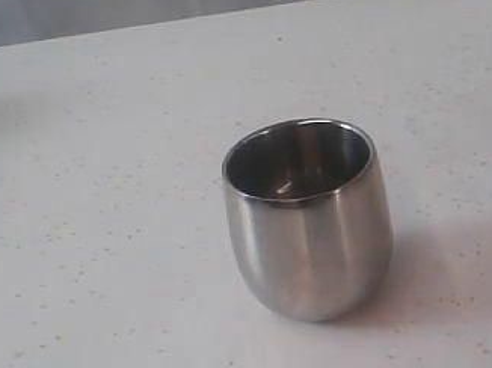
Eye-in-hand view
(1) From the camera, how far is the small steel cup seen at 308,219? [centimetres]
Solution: 30.5 centimetres
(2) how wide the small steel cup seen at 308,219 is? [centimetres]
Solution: 7.1 centimetres
